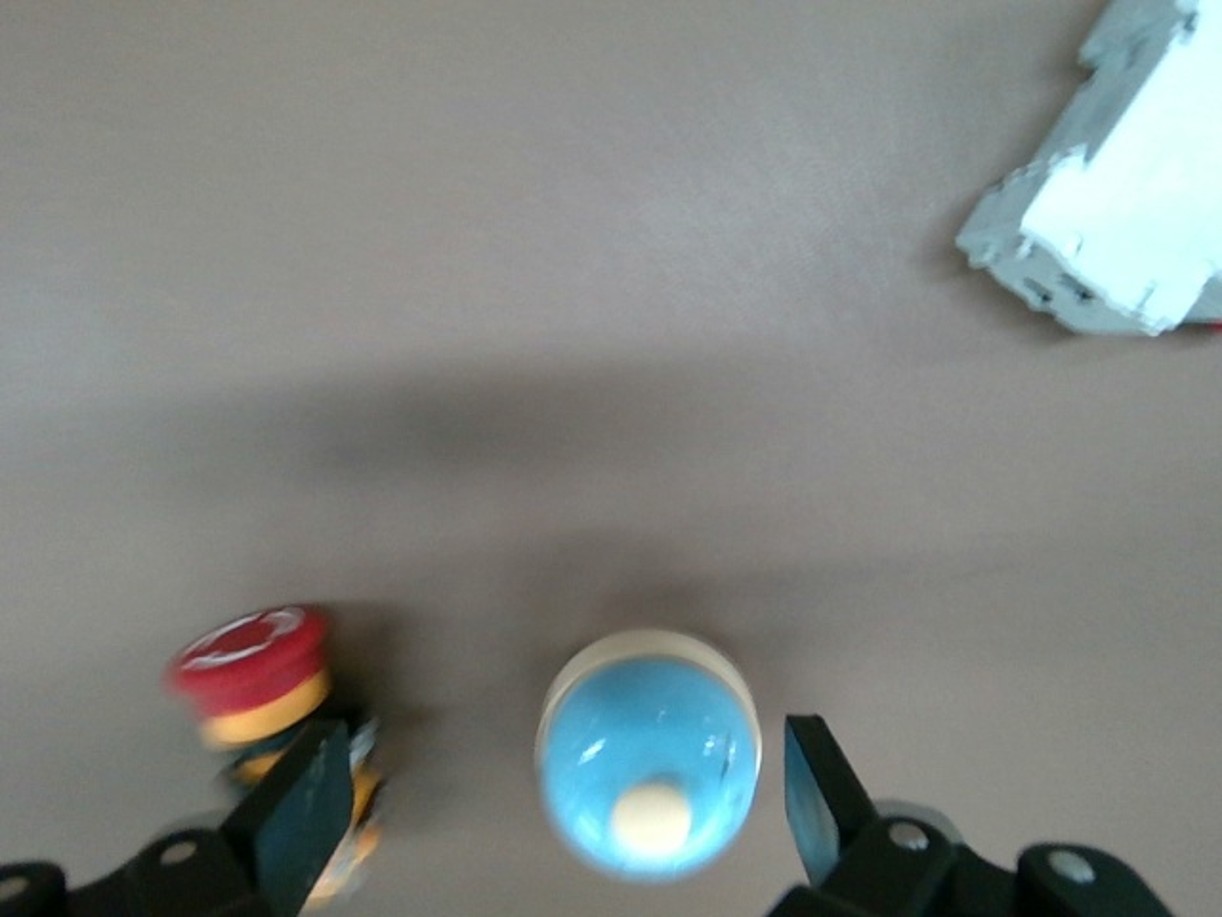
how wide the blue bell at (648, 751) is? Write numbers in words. Six centimetres
